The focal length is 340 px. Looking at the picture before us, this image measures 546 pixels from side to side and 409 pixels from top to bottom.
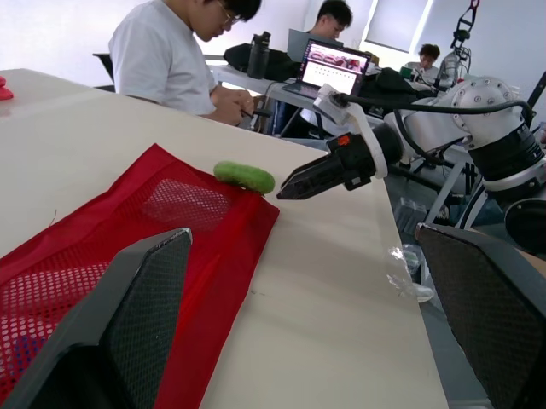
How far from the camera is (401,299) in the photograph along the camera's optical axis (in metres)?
0.328

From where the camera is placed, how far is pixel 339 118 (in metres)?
0.349

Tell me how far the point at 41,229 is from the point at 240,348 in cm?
20.1

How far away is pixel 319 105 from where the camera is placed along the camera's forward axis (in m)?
0.345

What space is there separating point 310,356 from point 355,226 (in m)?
0.219

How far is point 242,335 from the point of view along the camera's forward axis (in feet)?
0.815

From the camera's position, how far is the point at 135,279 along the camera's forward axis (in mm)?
66

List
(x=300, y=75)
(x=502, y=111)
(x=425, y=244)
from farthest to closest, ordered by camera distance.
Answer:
(x=300, y=75), (x=502, y=111), (x=425, y=244)

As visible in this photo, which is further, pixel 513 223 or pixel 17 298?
pixel 513 223

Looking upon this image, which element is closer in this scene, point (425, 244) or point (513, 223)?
point (425, 244)

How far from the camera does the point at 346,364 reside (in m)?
0.247

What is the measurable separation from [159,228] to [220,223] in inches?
2.27

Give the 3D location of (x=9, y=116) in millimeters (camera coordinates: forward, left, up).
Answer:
(492, 395, 136)

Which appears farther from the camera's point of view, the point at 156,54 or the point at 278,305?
the point at 156,54

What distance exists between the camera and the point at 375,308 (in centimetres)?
30.9

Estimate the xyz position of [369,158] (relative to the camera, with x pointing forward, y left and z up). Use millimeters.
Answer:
(343, -98, 50)

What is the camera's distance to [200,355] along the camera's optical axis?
0.714ft

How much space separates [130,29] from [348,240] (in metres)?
0.793

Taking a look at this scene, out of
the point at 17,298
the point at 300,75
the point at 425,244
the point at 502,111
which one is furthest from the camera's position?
the point at 300,75

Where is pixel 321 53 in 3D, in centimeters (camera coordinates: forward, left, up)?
(144.2, -20.2, 66.7)

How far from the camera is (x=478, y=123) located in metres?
0.340

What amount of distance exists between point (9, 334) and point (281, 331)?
0.578ft
